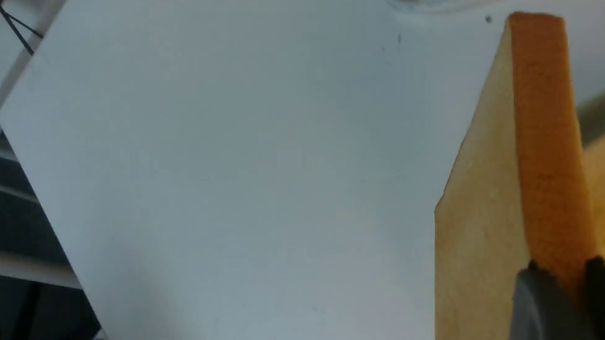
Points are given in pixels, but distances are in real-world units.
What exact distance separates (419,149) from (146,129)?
29.6 centimetres

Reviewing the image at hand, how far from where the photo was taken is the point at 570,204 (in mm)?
106

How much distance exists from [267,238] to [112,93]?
0.29m

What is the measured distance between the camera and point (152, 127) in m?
0.54

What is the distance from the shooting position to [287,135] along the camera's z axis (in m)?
0.42

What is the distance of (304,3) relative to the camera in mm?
460

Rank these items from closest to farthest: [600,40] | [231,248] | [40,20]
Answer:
[600,40]
[231,248]
[40,20]

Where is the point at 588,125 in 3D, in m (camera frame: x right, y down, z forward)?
(0.147, -0.023, 0.279)

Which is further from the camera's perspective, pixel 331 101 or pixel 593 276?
pixel 331 101

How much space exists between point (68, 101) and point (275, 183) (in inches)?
13.81

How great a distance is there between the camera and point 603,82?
0.942ft

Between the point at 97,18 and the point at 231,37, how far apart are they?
250 mm

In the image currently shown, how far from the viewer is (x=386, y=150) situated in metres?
0.36

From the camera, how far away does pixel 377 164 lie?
36.3 cm

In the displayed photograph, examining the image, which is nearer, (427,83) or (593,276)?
(593,276)

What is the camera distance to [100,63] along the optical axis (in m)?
0.64

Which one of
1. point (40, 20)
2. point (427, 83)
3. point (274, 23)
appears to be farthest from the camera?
point (40, 20)

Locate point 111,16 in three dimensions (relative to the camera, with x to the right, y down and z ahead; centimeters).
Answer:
(-21.4, -17.3, 65.7)

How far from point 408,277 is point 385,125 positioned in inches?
4.10

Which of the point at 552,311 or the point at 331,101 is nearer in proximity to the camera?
the point at 552,311

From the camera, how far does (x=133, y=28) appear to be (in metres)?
0.62

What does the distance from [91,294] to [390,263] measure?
30.0cm

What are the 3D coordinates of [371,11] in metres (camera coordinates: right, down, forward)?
(0.051, -0.117, 0.409)
